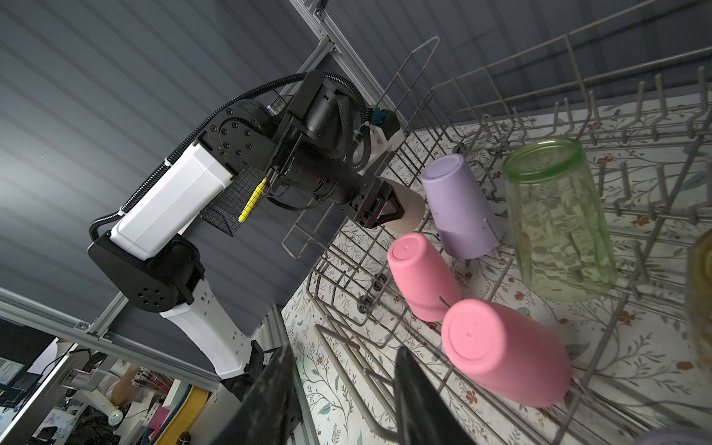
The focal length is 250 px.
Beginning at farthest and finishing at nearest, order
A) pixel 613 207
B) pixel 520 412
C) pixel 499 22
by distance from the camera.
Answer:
pixel 499 22 > pixel 613 207 > pixel 520 412

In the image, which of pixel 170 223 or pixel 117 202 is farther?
pixel 117 202

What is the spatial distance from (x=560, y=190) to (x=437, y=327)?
10.19 inches

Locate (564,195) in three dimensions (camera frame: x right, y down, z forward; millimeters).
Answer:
(188, -18, 212)

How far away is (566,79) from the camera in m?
0.444

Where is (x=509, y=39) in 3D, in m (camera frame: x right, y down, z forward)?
(0.301, -0.306, 0.455)

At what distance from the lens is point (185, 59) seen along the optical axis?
635mm

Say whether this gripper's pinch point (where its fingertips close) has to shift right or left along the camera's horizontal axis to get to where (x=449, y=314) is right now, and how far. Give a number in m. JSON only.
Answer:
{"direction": "right", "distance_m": 0.098}

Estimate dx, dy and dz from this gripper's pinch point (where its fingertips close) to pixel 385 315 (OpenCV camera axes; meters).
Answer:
(0.077, 0.124, 0.383)

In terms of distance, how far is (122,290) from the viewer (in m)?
0.340

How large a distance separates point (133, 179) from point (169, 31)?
0.355 metres

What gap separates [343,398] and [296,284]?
18.38 inches

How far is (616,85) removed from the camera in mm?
400

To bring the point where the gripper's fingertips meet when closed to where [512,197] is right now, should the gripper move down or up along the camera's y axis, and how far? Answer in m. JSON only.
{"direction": "up", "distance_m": 0.069}

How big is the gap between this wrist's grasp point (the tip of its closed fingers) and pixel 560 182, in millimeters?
228

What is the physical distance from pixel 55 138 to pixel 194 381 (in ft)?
2.278

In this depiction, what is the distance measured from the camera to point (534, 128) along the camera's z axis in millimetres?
472

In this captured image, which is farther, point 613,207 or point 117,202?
point 117,202

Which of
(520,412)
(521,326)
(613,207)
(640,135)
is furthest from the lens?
(640,135)

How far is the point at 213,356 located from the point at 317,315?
0.838ft

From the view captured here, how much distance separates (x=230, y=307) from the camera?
0.794 meters

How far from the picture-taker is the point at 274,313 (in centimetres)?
81.4

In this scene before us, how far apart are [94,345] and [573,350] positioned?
0.993 metres

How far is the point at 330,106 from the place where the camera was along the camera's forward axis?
10.30 inches

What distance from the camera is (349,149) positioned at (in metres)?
0.318

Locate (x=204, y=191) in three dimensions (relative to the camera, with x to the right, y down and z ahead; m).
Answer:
(-0.166, -0.029, 0.296)

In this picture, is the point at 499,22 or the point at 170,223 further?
the point at 499,22
